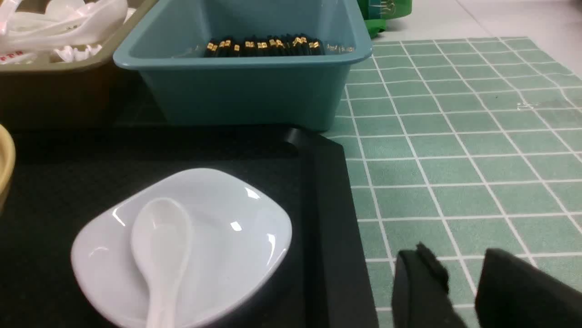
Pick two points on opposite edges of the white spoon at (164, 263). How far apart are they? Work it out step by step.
Physical size ≈ 3.3 cm
Edge pixels: (136, 263), (187, 263)
Apparent size = 187 - 136 = 51 px
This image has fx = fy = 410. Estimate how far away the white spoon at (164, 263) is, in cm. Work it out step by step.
Depth = focal length * physical size / apparent size = 410 * 3.3 / 51 = 26.5 cm
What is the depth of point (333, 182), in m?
0.30
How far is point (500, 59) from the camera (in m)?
0.50
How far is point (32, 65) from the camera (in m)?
0.35
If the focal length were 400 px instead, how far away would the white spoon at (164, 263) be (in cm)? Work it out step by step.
Depth = focal length * physical size / apparent size = 400 * 3.3 / 51 = 25.9 cm
